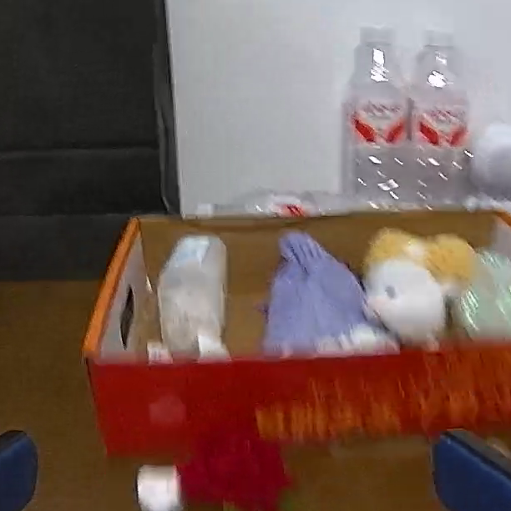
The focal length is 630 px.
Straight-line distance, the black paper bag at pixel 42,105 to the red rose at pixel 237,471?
approx. 38.6 centimeters

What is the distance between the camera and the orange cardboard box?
approx. 33.1 centimeters

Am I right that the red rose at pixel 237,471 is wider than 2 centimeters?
yes

